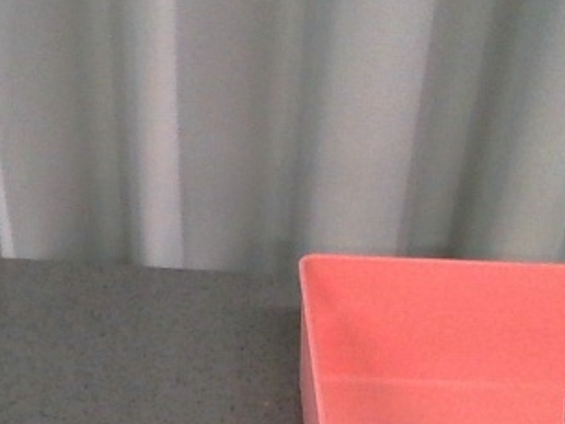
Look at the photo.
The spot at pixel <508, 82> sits 0.639m from the camera.
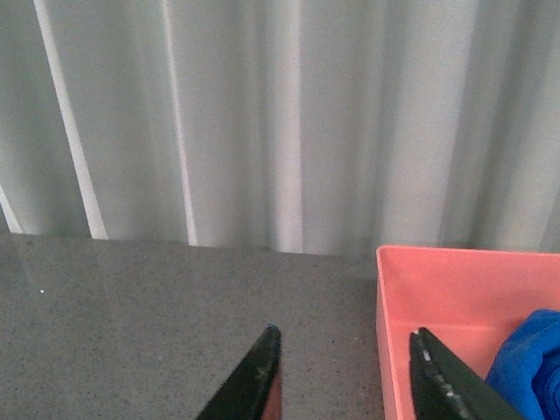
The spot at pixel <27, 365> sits 0.500m from the camera.
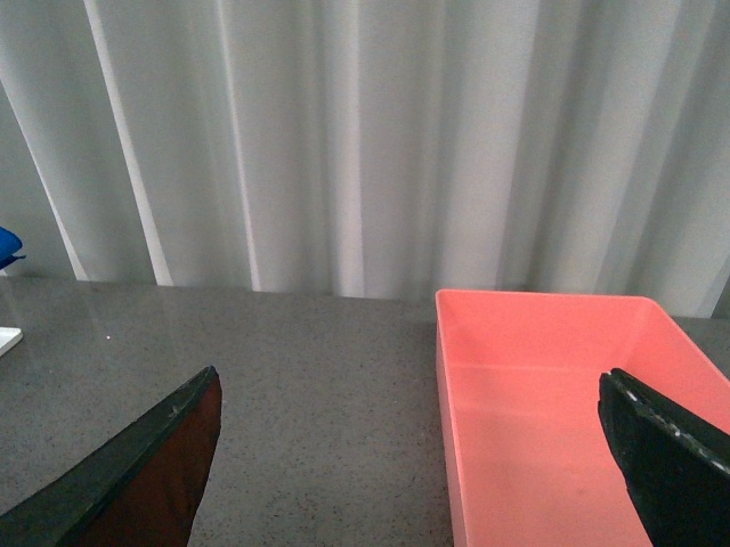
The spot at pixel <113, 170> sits 0.667m from the camera.
